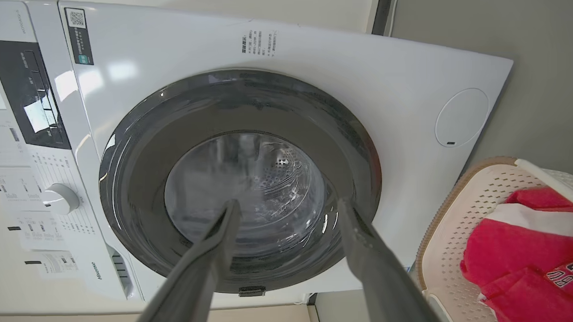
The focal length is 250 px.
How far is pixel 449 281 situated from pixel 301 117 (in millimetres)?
414

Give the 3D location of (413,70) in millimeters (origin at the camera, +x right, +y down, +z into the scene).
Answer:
(202, -143, 390)

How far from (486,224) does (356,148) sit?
249 mm

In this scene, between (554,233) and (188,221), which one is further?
(188,221)

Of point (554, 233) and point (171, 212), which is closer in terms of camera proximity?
point (554, 233)

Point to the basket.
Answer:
(458, 224)

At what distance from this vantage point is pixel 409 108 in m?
0.420

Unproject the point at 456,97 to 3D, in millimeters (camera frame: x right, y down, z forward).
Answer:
(291, -110, 420)

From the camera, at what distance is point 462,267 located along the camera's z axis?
437 mm

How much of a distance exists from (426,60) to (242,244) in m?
0.497

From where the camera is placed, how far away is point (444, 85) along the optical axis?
407mm

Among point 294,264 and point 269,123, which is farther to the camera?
point 294,264

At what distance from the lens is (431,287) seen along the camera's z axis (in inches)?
17.48

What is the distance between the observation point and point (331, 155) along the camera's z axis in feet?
1.305

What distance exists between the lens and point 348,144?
389mm

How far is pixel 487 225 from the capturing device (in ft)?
1.295

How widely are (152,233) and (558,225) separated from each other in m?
0.637

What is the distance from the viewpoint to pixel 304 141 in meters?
0.382
